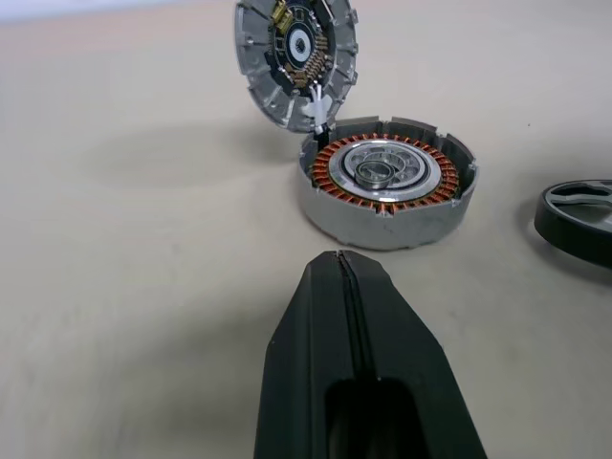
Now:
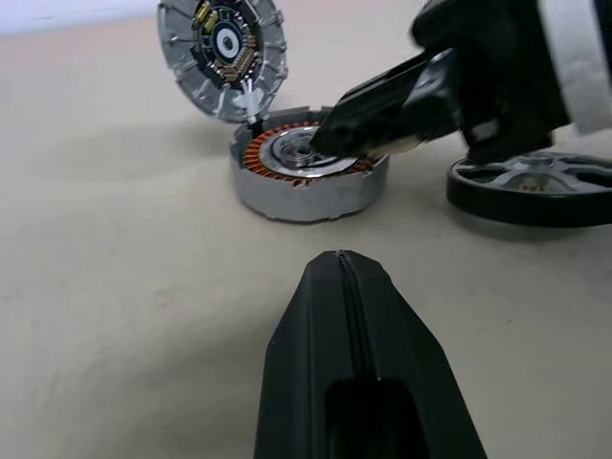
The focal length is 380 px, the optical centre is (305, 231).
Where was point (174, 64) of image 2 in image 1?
[248, 70]
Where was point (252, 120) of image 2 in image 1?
[319, 129]
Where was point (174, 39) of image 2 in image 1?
[250, 43]
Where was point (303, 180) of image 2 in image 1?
[381, 205]
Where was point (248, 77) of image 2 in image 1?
[317, 83]
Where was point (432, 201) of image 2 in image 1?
[517, 232]
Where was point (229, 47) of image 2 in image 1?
[302, 50]
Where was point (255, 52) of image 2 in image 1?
[326, 55]
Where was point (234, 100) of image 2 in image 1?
[303, 109]
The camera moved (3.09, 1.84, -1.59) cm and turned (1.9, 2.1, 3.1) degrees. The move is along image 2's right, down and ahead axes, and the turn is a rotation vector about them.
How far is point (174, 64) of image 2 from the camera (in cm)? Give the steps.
Match in image 1: (248, 70)
Lens distortion: small
Corrected for the turn = (248, 70) rotated by (-1.9, -2.1, -3.1) degrees = (226, 87)
Shift in x = 226 - 174 = 52 px
Pixels from centre = 226 - 305 = -79 px
Depth = (focal length × move right - pixels from centre × move ahead) / shift = (380 × 3.09 - (-79) × (-1.59)) / 52 = (1174.2 - 125.61) / 52 = 1048.59 / 52 = 20.2 cm
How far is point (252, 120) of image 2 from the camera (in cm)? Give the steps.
Match in image 1: (319, 129)
Lens distortion: small
Corrected for the turn = (319, 129) rotated by (-1.9, -2.1, -3.1) degrees = (300, 142)
Shift in x = 300 - 252 = 48 px
Pixels from centre = 300 - 305 = -5 px
Depth = (focal length × move right - pixels from centre × move ahead) / shift = (380 × 3.09 - (-5) × (-1.59)) / 48 = (1174.2 - 7.95) / 48 = 1166.25 / 48 = 24.3 cm
